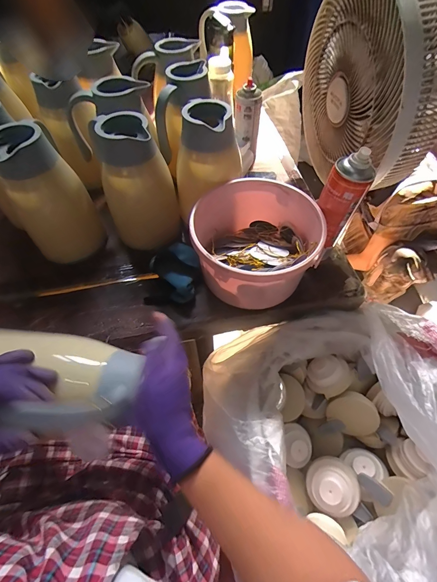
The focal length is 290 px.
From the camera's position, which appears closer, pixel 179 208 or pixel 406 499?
pixel 406 499

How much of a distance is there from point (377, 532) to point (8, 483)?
1.821ft

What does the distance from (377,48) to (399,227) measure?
74.6 centimetres

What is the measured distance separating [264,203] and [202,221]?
0.13 m

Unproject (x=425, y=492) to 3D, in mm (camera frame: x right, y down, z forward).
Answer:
(298, 290, 419)

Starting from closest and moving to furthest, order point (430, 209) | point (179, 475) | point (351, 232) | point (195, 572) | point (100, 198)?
1. point (179, 475)
2. point (195, 572)
3. point (100, 198)
4. point (430, 209)
5. point (351, 232)

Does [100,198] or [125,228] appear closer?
[125,228]

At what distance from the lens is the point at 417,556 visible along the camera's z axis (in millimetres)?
355

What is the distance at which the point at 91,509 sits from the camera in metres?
0.32

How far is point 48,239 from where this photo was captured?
2.212 feet

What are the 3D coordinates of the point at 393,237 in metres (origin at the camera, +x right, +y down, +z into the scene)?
(0.634, -0.195, 1.058)

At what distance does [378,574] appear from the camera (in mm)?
350

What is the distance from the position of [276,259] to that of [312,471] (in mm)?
374

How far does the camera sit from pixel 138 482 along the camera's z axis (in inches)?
17.44

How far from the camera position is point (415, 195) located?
0.97m

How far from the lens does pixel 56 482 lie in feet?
1.62

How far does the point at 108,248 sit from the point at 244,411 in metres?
0.43

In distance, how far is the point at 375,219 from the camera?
3.631 ft

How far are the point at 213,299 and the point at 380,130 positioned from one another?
1.305 feet

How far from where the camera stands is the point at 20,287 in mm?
603

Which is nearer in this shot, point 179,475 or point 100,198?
point 179,475

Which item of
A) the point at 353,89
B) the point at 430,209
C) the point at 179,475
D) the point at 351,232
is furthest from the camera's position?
the point at 351,232

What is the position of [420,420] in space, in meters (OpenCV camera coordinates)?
(0.256, 0.165, 0.370)
